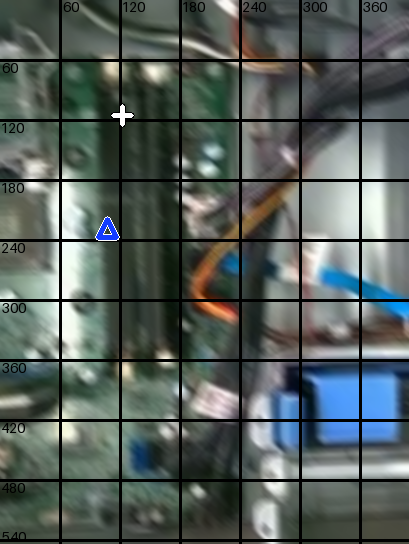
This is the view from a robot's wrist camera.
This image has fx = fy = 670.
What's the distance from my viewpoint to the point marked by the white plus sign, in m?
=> The point marked by the white plus sign sits about 0.361 metres away.
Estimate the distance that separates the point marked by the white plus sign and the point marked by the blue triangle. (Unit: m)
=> That's roughly 0.058 metres.
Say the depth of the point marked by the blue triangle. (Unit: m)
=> The camera is 0.359 metres from the point marked by the blue triangle.
